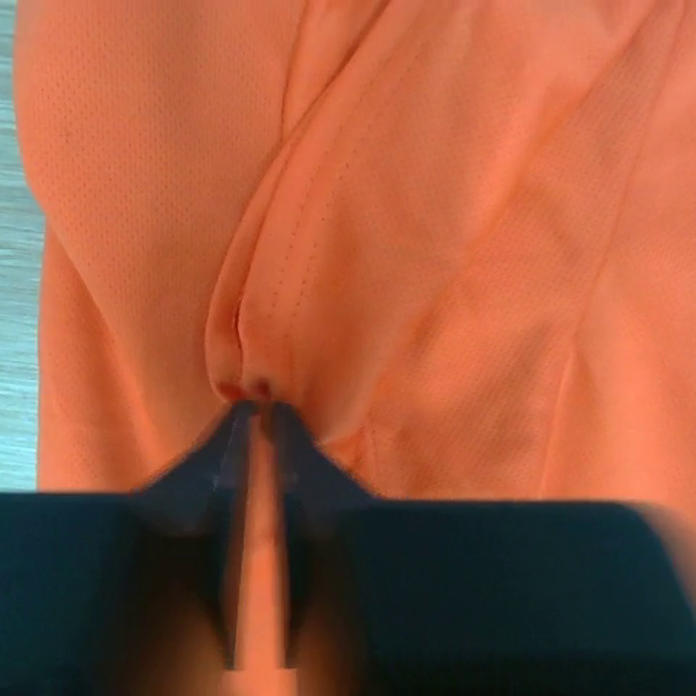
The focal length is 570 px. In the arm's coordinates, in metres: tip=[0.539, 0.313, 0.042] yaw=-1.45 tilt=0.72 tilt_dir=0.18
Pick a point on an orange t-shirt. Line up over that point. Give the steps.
Orange t-shirt: pixel (412, 218)
Spot straight below the gripper: (259, 412)
Gap right in the image ≈ 0.037 m
Gap up in the image ≈ 0.051 m
Image right, in the arm's axes = (cos(yaw), sin(yaw)) = (cos(-1.45), sin(-1.45)) = (0.121, -0.993)
Image up, in the arm's axes = (-sin(yaw), cos(yaw)) = (0.993, 0.121)
Move = gap right × image right + gap up × image up = 0.037 × (0.121, -0.993) + 0.051 × (0.993, 0.121) = (0.055, -0.031) m
New position = tip + move = (0.539, 0.313) + (0.055, -0.031) = (0.594, 0.282) m
Distance to move = √(0.055² + (-0.031)²) = 0.063 m
Lined up before moving (within 0.02 m)? 0.063 ≥ 0.02, so no
